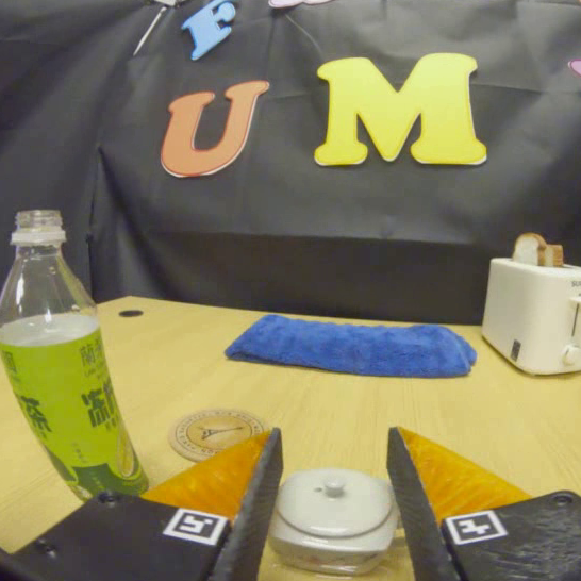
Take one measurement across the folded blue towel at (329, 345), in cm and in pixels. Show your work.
Actual size ≈ 37.0 cm
Endpoints: (235, 339), (477, 355)
Size in pixels = sqrt((477 - 235)^2 + (355 - 339)^2) = 243 px
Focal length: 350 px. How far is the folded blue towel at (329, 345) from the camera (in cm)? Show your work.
Depth = focal length * actual size / size in pixels = 350 * 37.0 / 243 = 53.3 cm
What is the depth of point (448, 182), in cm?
62.9
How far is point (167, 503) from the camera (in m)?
0.081
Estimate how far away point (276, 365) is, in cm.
47.2
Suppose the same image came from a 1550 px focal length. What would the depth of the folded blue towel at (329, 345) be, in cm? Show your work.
Depth = focal length * actual size / size in pixels = 1550 * 37.0 / 243 = 236.0 cm
